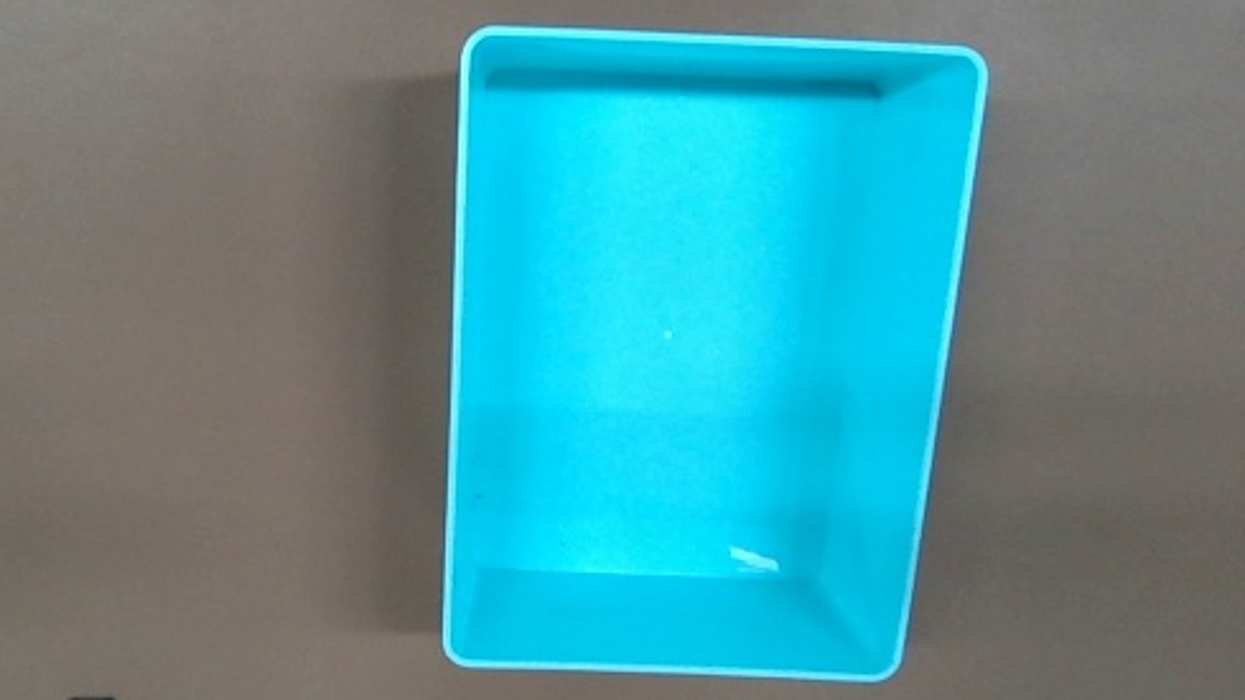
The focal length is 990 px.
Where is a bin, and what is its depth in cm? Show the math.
Location: (693, 350)
Endpoints: (453, 346), (944, 363)
Size in the image = √((944 − 453)² + (363 − 346)²) = 491 px
Actual size ≈ 26.7 cm
Depth = focal length × actual size ÷ size in the image = 990 × 26.7 ÷ 491 = 53.8 cm
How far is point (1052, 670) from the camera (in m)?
0.631
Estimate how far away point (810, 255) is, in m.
0.576
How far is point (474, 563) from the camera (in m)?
0.612
